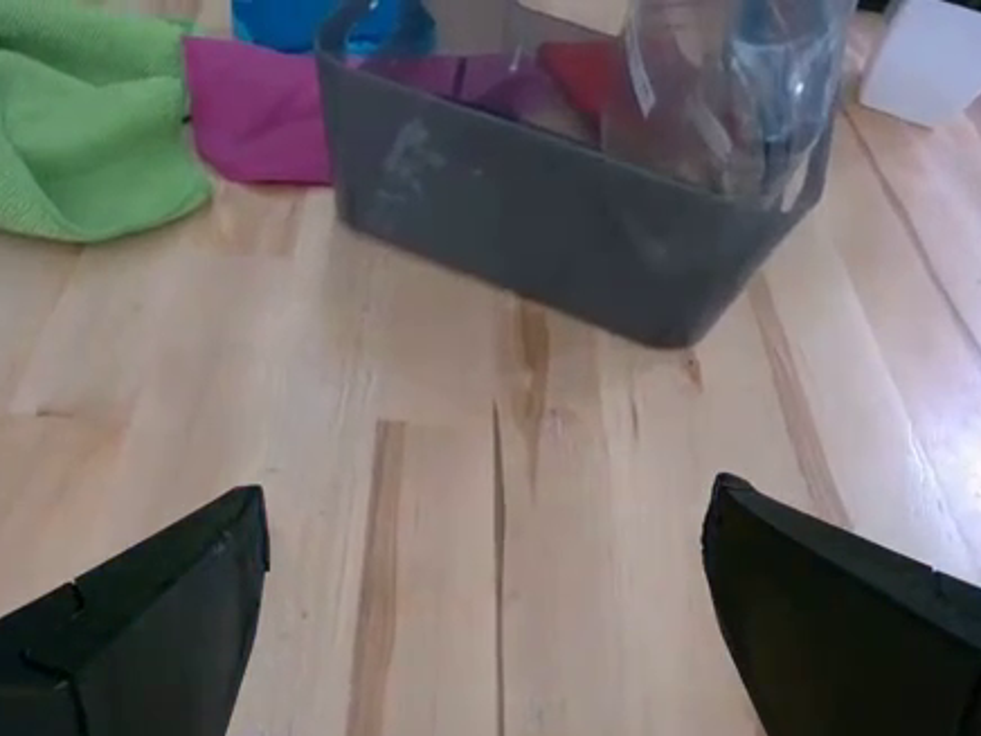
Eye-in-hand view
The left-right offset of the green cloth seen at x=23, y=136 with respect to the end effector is one hundred ninety-four millimetres to the left.
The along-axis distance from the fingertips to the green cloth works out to two hundred fifty-four millimetres.
